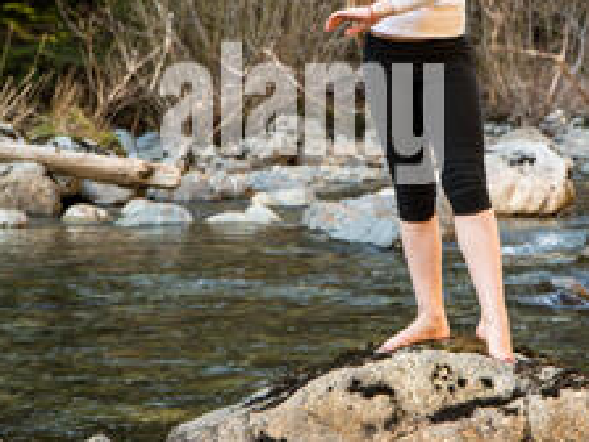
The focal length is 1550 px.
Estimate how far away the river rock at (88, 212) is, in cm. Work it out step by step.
Opposite edges: (62, 214), (109, 214)
Physical span ≈ 32.9 cm
Span in pixels = 109 - 62 = 47 px
Distance from the camera = focal length · physical span / span in pixels = 1550 · 32.9 / 47 = 1085.0 cm
